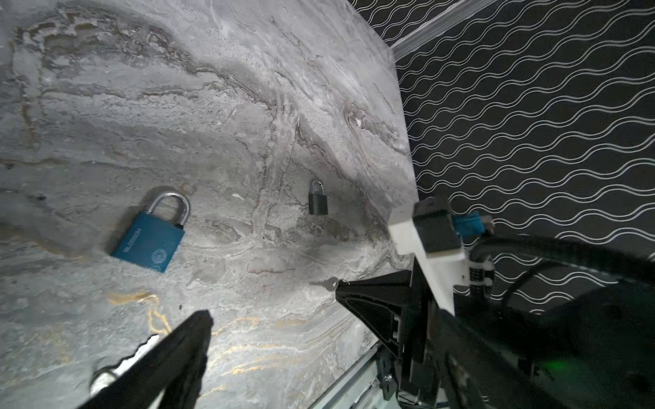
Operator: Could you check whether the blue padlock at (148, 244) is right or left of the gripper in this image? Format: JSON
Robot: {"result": "left"}
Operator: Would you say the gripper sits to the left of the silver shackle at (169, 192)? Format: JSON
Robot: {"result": false}
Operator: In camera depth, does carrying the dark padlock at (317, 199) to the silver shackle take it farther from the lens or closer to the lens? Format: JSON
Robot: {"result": "closer"}
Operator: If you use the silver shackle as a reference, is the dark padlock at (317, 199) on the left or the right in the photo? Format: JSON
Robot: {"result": "right"}
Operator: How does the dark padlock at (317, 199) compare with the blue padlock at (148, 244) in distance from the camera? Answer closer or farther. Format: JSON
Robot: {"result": "farther"}
